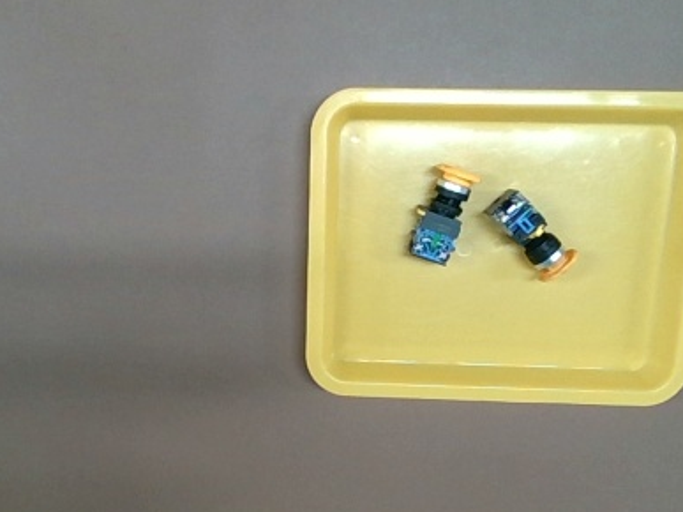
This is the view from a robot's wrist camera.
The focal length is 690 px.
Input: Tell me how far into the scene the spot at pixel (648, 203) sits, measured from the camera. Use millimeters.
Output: 611 mm from the camera.
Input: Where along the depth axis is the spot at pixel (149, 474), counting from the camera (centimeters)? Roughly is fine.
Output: Roughly 64 cm.
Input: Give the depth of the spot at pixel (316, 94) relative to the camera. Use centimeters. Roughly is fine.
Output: Close to 59 cm.
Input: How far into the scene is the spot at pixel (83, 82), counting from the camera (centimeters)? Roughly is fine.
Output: The spot at pixel (83, 82) sits about 59 cm away.
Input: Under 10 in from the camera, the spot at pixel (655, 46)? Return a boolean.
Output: False
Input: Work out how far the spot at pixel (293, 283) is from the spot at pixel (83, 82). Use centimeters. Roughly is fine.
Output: Straight line: 25 cm.
